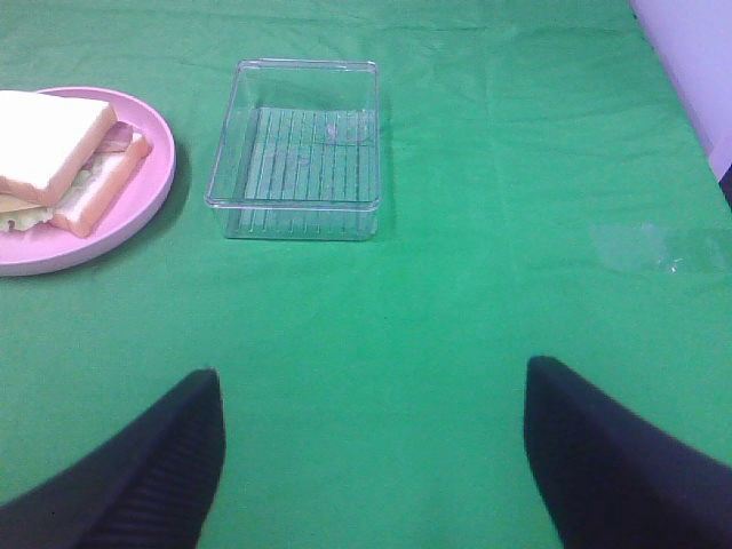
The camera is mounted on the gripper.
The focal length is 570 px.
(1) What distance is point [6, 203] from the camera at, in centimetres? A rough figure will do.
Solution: 44 cm
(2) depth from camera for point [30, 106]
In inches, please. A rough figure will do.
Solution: 19 in
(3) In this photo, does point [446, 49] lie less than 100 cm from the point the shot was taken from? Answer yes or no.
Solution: yes
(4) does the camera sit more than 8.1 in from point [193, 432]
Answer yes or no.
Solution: no
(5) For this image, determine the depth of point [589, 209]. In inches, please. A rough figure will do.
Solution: 19 in
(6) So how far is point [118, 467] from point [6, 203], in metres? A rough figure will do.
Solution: 0.43 m
